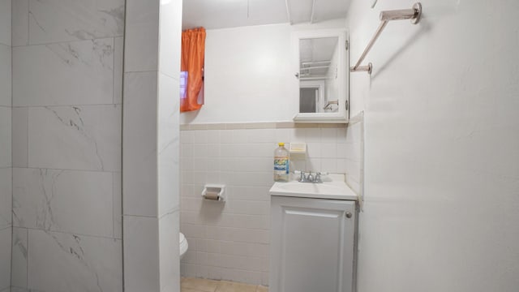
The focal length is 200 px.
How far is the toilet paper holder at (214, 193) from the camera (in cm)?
185.6
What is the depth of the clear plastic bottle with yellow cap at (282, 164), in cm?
168.8
